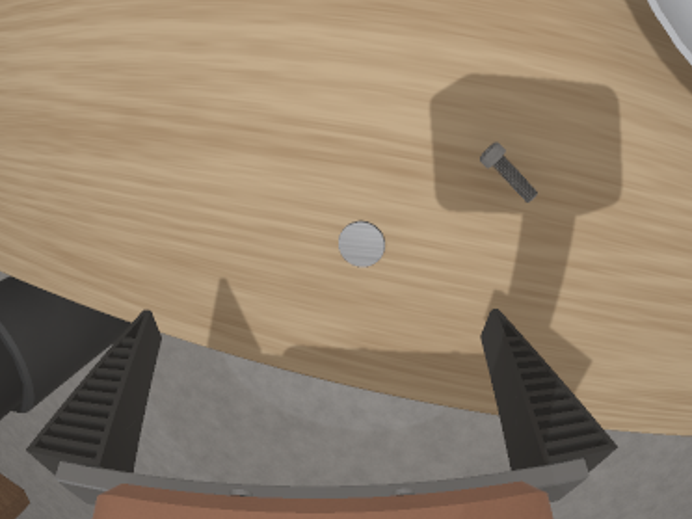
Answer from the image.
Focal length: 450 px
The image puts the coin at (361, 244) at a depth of 17.0 centimetres.
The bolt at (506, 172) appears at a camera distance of 14.5 centimetres.
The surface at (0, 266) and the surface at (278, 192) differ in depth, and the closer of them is the surface at (278, 192).
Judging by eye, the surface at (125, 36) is 16.1 centimetres from the camera.
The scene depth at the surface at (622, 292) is 15.8 centimetres.
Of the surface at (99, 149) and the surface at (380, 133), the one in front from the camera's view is the surface at (380, 133).
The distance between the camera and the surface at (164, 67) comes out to 16.3 centimetres.
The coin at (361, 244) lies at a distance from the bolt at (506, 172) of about 6.0 centimetres.
